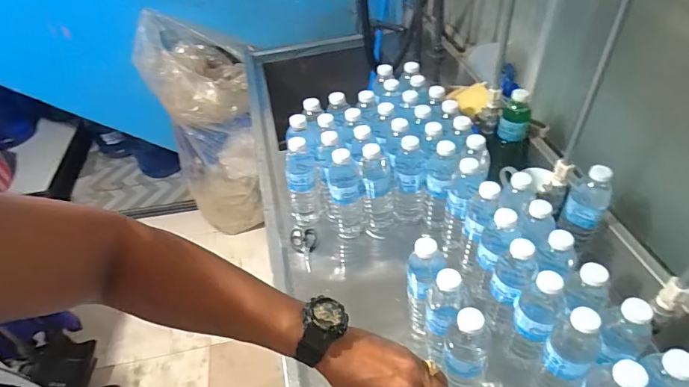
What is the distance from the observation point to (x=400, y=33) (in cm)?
138.5

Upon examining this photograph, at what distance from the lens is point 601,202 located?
2.362 feet

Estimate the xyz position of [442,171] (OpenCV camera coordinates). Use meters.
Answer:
(0.186, -0.042, 0.820)

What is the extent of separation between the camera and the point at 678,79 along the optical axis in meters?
0.810

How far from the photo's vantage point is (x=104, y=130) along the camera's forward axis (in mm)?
2320

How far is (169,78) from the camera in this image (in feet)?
4.865

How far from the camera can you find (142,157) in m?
2.330

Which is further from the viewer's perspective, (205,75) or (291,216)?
(205,75)

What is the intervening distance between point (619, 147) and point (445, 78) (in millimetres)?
441

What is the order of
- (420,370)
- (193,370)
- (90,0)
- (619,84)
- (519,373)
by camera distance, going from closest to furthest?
(420,370), (519,373), (619,84), (90,0), (193,370)

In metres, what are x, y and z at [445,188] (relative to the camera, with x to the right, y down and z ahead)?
(0.186, -0.009, 0.794)

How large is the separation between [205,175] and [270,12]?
2.276ft

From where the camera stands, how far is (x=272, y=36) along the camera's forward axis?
170.1cm

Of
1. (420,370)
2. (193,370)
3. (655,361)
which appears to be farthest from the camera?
(193,370)

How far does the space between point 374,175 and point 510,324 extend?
342 millimetres

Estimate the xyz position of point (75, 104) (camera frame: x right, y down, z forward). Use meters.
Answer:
(-1.049, -0.349, 1.688)

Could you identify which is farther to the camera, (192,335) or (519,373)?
(192,335)

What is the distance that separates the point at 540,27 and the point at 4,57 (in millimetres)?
1788

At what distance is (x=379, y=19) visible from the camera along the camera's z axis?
1.409 metres

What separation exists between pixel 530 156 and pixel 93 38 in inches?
58.26

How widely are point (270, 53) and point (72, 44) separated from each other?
715 millimetres

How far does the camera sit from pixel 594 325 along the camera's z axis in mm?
513

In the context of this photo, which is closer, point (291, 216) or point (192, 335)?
point (291, 216)
